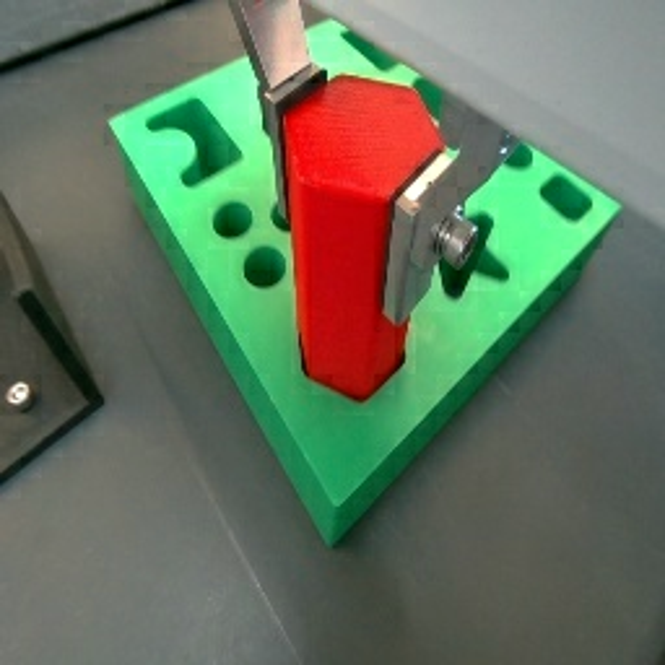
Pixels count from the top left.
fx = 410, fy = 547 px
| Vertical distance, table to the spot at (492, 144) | 14.4 centimetres. |
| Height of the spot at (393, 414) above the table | 4.8 centimetres. |
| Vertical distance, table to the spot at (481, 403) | 0.0 centimetres. |
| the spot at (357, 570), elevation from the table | 0.0 centimetres. |
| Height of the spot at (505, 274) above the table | 4.4 centimetres. |
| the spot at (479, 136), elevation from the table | 14.4 centimetres. |
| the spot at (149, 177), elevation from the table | 4.9 centimetres. |
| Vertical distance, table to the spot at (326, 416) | 4.9 centimetres. |
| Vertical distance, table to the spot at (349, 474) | 4.9 centimetres. |
